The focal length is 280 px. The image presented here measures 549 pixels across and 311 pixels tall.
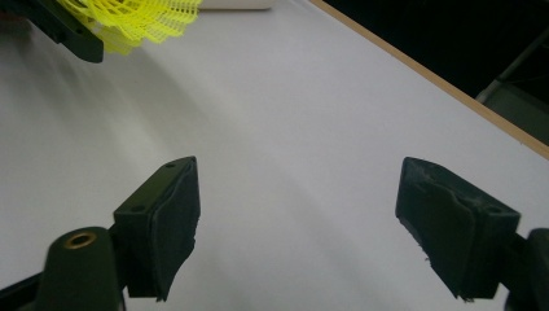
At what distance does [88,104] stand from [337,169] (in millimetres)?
192

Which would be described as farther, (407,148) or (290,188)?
(407,148)

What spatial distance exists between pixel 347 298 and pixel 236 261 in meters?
0.066

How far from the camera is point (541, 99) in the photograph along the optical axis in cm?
130.0

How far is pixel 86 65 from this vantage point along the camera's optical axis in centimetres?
23.0

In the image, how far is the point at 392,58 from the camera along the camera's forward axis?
41.3 cm

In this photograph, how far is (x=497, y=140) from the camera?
32.9 cm

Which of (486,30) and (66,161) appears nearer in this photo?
(66,161)

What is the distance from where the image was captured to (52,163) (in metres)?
0.165

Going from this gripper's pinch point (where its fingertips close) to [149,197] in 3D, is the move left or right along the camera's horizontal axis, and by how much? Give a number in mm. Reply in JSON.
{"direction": "left", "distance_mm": 39}

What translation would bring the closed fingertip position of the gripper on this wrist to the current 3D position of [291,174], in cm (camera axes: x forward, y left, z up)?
(9.6, -0.4, -0.7)

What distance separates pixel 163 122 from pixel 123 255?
0.528ft

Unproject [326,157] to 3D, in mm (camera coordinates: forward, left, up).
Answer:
(230, -43, -2)

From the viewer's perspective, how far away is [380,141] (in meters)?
0.265

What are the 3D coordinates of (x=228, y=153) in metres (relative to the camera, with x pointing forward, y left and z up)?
(0.206, 0.033, 0.001)

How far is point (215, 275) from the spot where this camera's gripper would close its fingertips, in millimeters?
77

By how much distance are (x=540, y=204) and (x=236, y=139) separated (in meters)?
0.292

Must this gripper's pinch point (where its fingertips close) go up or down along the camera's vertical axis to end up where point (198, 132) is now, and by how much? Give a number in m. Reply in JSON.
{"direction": "up", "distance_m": 0.023}

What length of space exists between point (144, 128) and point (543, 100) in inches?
68.77

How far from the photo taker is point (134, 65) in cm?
24.7

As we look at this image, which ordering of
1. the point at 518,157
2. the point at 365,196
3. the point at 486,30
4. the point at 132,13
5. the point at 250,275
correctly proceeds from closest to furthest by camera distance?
the point at 250,275 < the point at 132,13 < the point at 365,196 < the point at 518,157 < the point at 486,30

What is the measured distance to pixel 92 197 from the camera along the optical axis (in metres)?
0.157

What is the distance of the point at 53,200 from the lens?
0.495ft

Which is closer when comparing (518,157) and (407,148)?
(407,148)

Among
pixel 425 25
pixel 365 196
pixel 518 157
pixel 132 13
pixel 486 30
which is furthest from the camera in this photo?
pixel 425 25

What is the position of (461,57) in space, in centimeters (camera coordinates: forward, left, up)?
(139.1, -93.4, 48.6)

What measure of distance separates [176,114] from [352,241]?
0.521ft
